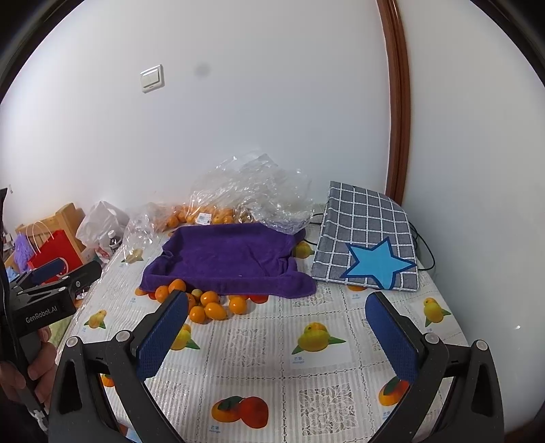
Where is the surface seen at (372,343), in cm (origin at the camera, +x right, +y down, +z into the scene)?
(16.1, 18.6, 28.8)

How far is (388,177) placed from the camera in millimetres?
664

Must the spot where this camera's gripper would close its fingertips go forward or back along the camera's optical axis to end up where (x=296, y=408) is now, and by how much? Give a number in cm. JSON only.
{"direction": "forward", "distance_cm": 8.9}

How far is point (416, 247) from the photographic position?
0.556 metres

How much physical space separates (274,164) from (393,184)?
42.4 centimetres

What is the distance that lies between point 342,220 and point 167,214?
0.550m

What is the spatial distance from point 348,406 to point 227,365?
0.198 meters

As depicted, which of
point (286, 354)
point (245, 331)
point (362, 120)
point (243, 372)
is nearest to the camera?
point (243, 372)

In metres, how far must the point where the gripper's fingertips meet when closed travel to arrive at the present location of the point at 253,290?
0.291

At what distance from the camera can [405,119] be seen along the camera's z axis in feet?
1.667

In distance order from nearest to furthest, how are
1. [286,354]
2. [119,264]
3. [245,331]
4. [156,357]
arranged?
[156,357], [286,354], [245,331], [119,264]

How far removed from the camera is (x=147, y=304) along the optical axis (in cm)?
38.6

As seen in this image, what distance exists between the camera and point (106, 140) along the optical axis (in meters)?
0.574

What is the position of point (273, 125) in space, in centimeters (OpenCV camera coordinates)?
(-1.0, -33.3, 59.8)

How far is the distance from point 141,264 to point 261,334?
1.312 feet

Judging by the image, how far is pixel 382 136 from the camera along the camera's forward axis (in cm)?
60.1

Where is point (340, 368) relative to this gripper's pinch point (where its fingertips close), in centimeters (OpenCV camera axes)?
(9.7, 17.3, 13.4)

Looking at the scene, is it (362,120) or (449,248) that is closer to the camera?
(449,248)

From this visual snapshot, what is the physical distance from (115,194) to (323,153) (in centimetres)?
86.0

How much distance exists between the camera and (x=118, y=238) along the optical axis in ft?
2.054

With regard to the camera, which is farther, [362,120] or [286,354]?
[362,120]

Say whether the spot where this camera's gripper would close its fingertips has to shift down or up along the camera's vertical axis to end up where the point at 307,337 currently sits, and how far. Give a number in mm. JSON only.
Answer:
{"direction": "down", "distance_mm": 141}

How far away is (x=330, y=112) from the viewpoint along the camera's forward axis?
571 mm

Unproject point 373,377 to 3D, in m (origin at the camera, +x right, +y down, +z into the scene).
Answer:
(0.148, 0.221, 0.239)

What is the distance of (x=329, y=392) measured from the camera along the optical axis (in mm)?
233

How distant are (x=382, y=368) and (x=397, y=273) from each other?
0.204m
